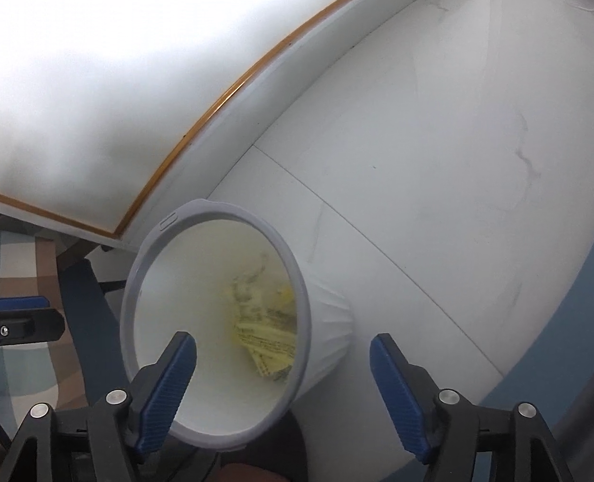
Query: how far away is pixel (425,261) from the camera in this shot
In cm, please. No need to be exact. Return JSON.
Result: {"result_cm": 37}
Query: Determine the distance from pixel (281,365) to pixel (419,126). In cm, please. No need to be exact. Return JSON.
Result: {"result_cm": 41}
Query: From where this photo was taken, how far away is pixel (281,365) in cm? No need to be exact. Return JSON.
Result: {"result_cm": 36}
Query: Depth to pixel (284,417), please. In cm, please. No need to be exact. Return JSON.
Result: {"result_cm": 37}
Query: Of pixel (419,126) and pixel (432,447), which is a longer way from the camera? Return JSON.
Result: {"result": "pixel (419,126)"}
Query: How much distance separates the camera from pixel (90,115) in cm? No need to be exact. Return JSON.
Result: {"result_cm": 29}
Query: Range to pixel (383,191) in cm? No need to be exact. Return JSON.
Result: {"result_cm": 41}
